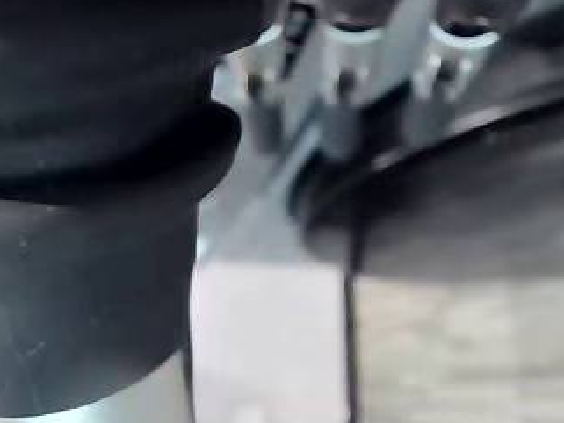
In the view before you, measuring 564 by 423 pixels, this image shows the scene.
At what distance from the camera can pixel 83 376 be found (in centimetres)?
6.4

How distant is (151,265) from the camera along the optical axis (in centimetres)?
6.0

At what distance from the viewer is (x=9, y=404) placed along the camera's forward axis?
0.06m

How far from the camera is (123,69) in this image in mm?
44

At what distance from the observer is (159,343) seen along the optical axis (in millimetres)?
66

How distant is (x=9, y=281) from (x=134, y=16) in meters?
0.03

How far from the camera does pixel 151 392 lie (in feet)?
0.23

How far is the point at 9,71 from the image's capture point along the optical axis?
0.04m

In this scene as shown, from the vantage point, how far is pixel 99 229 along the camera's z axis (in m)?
0.05

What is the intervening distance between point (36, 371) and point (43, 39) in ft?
0.13

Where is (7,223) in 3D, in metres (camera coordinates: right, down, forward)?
(-0.023, 0.001, 0.048)

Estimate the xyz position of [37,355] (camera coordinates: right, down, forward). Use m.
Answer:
(-0.026, 0.016, 0.061)

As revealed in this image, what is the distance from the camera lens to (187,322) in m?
0.07

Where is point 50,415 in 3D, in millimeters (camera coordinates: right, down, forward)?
(-27, 24, 65)
